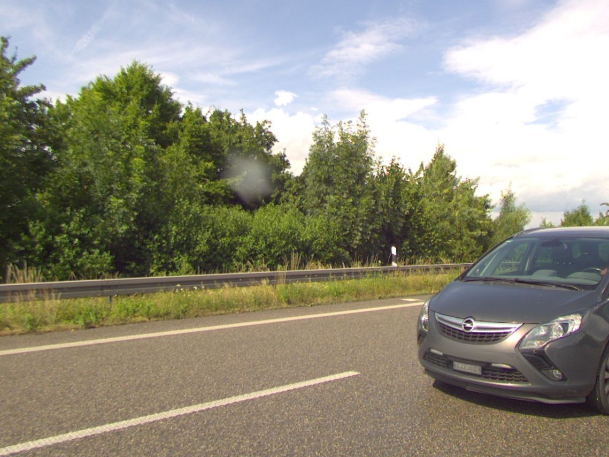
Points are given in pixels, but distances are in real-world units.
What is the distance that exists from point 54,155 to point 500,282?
16.7 m

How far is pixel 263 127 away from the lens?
2584 cm

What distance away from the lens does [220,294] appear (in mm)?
11187

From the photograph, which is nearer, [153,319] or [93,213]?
[153,319]

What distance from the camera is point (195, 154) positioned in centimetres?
2059

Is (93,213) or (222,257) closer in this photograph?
(93,213)

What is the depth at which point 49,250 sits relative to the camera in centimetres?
1297

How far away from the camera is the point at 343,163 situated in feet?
61.6

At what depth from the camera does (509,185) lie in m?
29.6

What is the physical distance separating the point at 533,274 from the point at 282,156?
21.9 metres

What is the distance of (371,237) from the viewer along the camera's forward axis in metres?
18.3

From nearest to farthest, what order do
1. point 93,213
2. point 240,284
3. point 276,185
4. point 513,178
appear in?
1. point 240,284
2. point 93,213
3. point 276,185
4. point 513,178

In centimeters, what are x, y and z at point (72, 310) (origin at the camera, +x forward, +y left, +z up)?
(957, 418, -141)

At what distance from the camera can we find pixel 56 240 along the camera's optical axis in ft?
40.1

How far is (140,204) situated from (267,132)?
41.9ft

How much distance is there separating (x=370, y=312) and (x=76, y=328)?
18.0 feet

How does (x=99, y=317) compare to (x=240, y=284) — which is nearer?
(x=99, y=317)

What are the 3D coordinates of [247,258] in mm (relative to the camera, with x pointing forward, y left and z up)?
(15788, 1684, -852)

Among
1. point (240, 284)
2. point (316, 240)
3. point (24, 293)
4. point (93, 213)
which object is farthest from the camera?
point (316, 240)

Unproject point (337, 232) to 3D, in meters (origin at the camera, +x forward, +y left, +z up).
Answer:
(17.98, -1.11, -0.13)

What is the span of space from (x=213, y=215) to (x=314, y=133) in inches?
222

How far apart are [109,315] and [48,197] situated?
5.05 metres

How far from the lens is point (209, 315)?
10.5 metres
